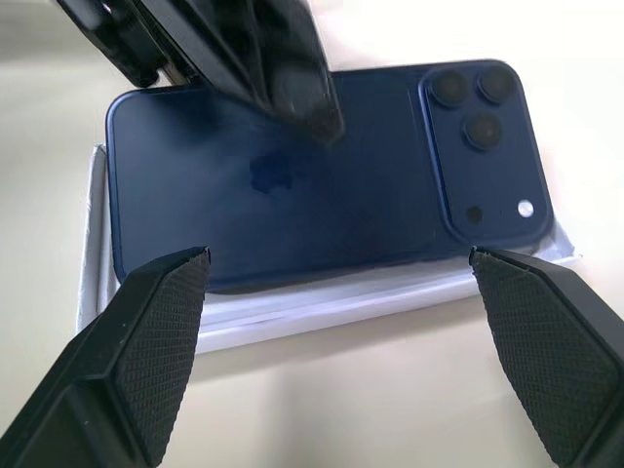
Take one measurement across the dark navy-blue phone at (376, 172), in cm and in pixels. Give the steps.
Actual size ≈ 16.4 cm
Edge pixels: (110, 196), (538, 158)
Apparent size = sqrt((538 - 110)^2 + (196 - 158)^2) = 430 px
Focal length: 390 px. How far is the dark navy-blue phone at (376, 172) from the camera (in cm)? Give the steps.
Distance from the camera = focal length * actual size / apparent size = 390 * 16.4 / 430 = 14.9 cm
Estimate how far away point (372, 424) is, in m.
0.127
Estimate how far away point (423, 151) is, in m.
0.148
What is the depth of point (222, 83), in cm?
9.1
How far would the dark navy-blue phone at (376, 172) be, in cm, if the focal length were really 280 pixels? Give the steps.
Distance from the camera = focal length * actual size / apparent size = 280 * 16.4 / 430 = 10.7 cm
